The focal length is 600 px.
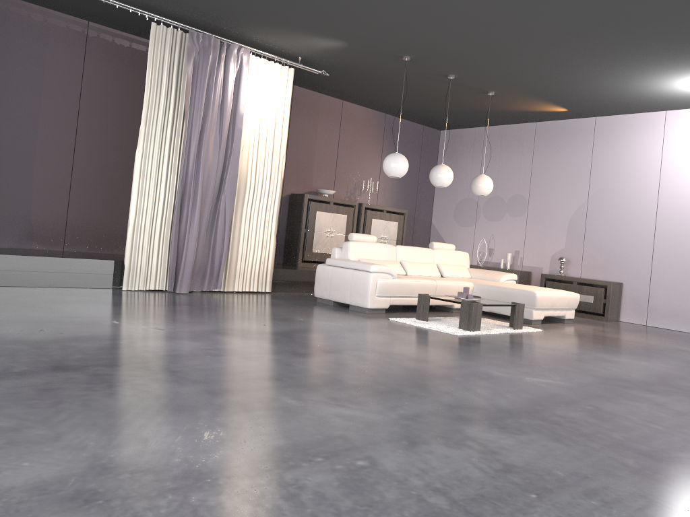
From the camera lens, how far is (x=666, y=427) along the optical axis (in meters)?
2.96

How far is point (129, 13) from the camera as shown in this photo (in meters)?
6.55

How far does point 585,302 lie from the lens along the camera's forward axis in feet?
27.8

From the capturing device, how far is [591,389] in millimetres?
3675

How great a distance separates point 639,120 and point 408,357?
6.34 m

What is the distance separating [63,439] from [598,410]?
257cm

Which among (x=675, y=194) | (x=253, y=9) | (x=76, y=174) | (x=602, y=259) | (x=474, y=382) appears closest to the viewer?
(x=474, y=382)

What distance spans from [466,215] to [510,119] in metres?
1.87

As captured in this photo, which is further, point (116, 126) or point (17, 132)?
point (116, 126)

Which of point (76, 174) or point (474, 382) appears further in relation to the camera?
point (76, 174)

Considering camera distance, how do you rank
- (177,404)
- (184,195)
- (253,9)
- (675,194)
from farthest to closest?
(675,194), (184,195), (253,9), (177,404)

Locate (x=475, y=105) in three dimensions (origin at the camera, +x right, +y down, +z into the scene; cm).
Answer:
(198, -188, 908)

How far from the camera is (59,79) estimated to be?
6.79 meters

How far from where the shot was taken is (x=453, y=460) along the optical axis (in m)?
2.19

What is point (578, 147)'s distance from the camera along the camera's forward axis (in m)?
9.21

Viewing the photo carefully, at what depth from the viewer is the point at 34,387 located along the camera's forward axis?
2.55m

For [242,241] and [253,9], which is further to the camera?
[242,241]

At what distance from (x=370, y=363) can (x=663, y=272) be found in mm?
6057

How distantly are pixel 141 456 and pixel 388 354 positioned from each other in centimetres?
243

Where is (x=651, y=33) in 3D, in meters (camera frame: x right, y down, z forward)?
(2.91, -1.85, 5.66)

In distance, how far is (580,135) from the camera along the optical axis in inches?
362

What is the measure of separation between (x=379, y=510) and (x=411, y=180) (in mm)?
9328

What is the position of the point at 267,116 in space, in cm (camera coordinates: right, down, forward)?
(-95, -137, 730)
